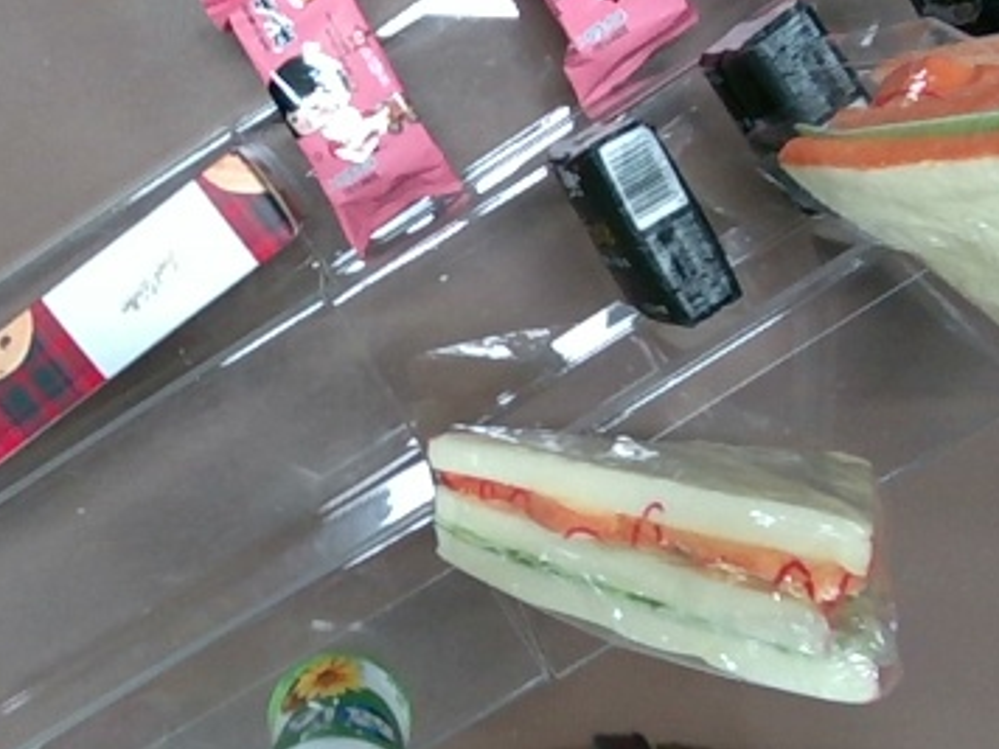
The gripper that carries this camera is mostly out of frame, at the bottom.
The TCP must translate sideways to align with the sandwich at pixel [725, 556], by 11.0 centimetres to the right.
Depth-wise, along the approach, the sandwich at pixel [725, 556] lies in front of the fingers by 13.9 centimetres.
